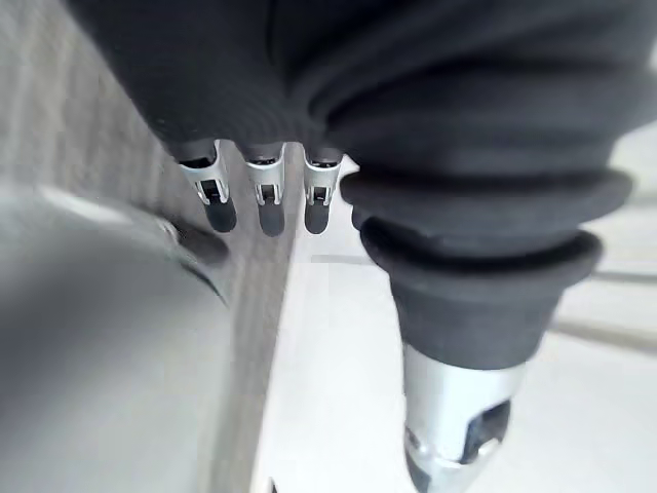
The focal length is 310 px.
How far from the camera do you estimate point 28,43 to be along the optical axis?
442mm

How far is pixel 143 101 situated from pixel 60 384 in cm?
14.8

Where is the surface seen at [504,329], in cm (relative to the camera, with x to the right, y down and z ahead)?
(4.1, 1.8, 7.6)

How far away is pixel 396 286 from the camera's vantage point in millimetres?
85

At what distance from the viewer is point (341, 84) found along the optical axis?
0.059 meters

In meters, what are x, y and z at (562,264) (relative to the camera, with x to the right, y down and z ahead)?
(0.046, 0.002, 0.064)

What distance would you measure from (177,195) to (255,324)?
0.907ft

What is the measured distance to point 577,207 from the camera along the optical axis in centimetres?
5.8

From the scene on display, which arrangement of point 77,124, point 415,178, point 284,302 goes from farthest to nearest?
point 284,302 > point 77,124 > point 415,178

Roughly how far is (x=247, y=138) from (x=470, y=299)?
74mm

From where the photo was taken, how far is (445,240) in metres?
0.068

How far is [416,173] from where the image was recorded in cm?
6.4

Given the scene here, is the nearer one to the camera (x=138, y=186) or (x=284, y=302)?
(x=138, y=186)

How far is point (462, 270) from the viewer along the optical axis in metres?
0.069

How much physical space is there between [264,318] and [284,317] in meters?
0.041

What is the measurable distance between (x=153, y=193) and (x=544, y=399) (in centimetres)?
57.9

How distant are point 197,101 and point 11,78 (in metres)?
0.610

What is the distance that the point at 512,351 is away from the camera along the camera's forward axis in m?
0.080

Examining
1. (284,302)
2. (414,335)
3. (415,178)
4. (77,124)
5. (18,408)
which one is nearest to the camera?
(415,178)

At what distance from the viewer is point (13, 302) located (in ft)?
0.483

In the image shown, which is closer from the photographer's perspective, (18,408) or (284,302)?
(18,408)

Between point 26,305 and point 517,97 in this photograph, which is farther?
point 26,305

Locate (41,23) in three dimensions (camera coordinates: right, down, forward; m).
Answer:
(-0.440, -0.344, 0.446)
